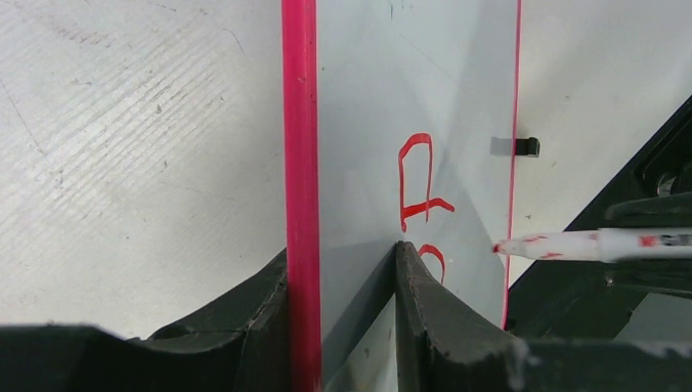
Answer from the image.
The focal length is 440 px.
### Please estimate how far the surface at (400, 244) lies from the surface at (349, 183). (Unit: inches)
approx. 1.3 in

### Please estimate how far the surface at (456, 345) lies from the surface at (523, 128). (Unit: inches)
approx. 12.9 in

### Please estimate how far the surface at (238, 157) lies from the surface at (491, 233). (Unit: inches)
approx. 6.7 in

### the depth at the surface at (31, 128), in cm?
approx. 26.0 cm

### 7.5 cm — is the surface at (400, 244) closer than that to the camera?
no

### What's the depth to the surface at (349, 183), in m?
approx. 0.117 m

